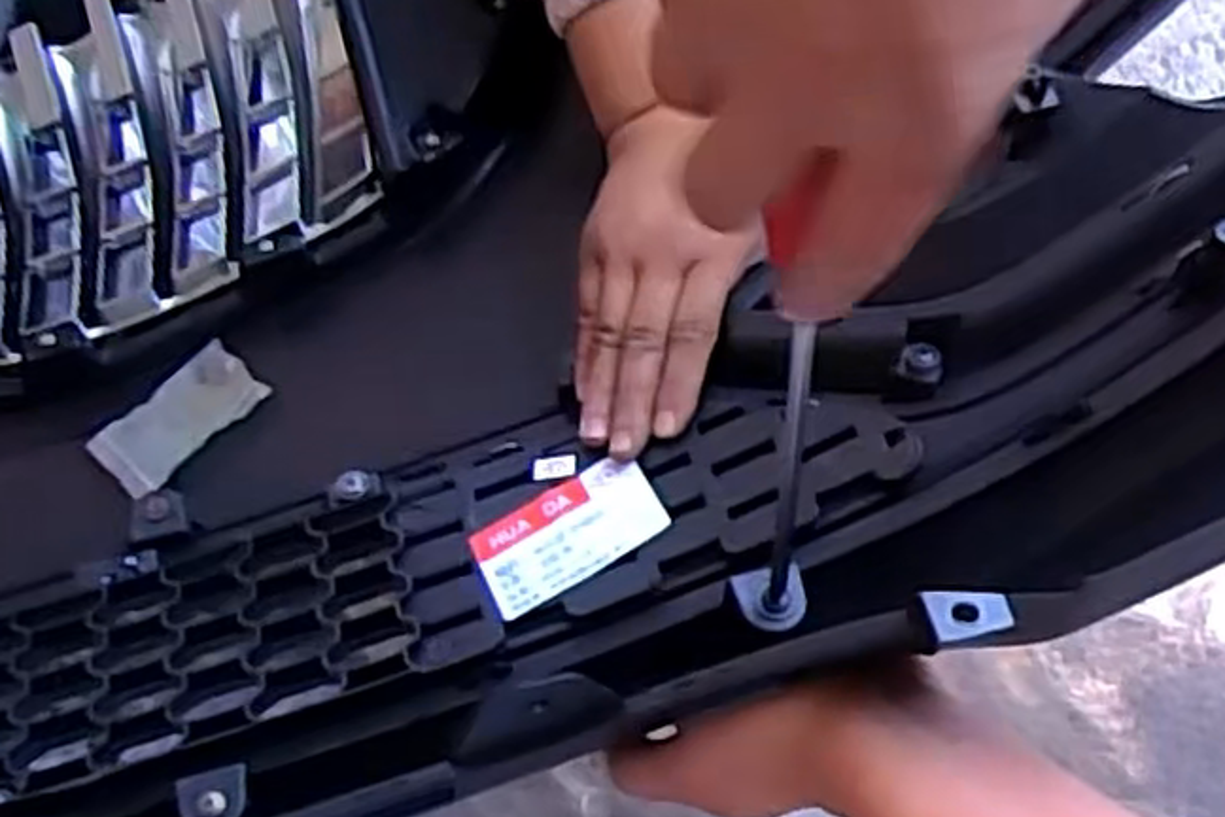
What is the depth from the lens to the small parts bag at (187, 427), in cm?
62.6
